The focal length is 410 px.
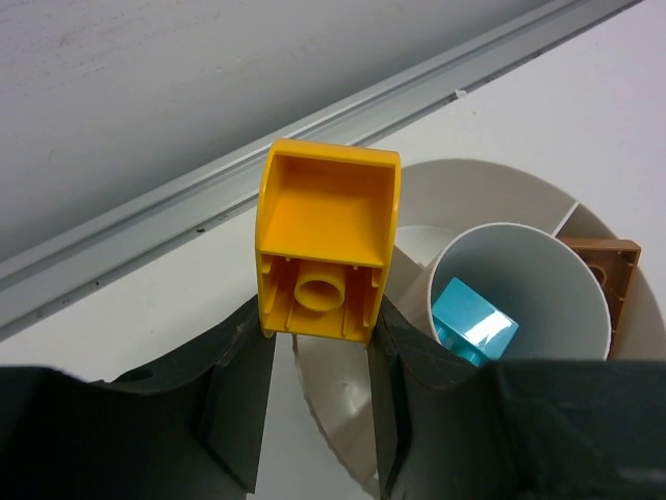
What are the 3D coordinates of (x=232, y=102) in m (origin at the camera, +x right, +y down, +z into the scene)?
(-0.073, -0.107, 0.285)

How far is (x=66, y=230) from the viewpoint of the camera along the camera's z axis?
0.927ft

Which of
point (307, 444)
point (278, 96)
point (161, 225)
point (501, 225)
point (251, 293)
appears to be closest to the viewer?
point (501, 225)

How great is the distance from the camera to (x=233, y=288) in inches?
9.63

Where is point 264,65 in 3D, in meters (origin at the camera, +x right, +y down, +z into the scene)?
(-0.048, -0.129, 0.275)

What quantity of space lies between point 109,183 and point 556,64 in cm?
36.2

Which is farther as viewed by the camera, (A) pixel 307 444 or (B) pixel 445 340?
(A) pixel 307 444

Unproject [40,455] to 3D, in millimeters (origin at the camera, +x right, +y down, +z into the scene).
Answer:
(-27, 18, 37)

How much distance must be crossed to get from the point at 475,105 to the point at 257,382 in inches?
11.01

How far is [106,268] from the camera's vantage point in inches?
10.06

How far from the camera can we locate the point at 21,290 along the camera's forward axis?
0.249 m

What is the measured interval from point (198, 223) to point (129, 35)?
0.371 feet

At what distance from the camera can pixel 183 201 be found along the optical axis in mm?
281

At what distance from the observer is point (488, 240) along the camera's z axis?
0.473 feet

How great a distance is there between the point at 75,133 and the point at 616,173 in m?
0.367

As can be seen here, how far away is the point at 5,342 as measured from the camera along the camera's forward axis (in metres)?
0.223

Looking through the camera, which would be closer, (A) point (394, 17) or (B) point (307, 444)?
(B) point (307, 444)

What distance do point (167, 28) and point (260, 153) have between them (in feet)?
0.335

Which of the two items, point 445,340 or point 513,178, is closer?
point 445,340

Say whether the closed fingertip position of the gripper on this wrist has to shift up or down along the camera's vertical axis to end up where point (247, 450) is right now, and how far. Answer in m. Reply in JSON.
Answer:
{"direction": "down", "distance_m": 0.033}

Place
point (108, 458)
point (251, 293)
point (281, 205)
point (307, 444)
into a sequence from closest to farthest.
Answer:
point (108, 458) → point (281, 205) → point (307, 444) → point (251, 293)

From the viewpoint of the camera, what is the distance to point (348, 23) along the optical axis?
0.941 ft

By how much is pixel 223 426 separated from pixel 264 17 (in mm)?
243

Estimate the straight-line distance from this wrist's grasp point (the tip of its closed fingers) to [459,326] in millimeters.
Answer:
54

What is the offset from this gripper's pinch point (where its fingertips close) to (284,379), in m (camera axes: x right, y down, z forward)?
(-0.023, 0.053, 0.079)

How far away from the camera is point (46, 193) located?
25.6 cm

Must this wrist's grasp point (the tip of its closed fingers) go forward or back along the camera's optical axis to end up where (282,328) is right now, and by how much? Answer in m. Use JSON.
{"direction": "back", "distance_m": 0.033}
